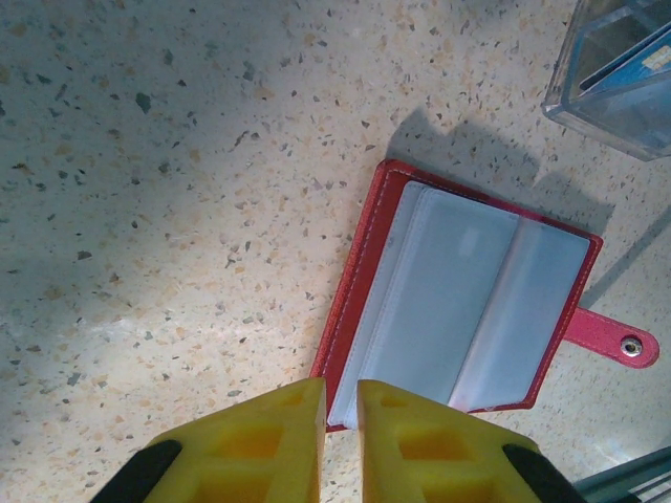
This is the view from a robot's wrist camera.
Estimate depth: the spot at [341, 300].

13.7 centimeters

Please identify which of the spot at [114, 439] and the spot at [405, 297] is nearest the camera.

the spot at [114, 439]

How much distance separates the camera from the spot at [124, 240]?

10.3 centimeters

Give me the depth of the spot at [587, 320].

23.3 centimeters

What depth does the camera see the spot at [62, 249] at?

9.7 centimeters

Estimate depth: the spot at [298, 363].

14.6 centimeters

